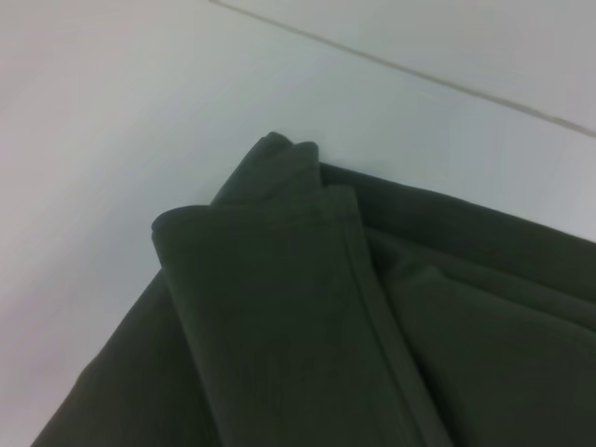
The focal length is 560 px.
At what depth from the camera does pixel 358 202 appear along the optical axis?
0.316m

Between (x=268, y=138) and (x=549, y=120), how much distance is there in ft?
0.536

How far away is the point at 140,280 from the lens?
1.042 ft

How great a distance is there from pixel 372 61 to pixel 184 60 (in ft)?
0.456

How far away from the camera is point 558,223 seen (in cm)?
28.8

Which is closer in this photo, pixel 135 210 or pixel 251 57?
pixel 135 210

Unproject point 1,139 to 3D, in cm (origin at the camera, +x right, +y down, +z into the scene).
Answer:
(-21.5, -6.1, 40.5)

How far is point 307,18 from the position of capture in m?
0.415

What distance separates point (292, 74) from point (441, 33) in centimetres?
10.3

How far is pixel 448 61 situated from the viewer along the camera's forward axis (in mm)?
364

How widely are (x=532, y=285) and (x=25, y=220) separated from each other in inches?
11.76

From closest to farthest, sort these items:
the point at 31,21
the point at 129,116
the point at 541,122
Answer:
the point at 541,122, the point at 129,116, the point at 31,21

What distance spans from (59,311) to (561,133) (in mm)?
297

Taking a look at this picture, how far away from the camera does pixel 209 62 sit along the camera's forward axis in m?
0.409

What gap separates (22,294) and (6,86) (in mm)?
201

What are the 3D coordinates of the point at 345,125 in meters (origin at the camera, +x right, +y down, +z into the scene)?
(0.026, -0.062, 0.352)

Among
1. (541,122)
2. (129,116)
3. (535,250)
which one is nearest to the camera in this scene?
(535,250)

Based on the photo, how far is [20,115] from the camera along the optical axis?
417 millimetres

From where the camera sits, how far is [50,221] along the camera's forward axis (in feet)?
1.164

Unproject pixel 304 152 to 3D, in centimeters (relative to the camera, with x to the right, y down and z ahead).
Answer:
(0.1, -4.3, 32.9)

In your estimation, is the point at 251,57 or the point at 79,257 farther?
the point at 251,57

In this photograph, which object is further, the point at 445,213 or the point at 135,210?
the point at 135,210

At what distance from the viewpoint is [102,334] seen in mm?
302
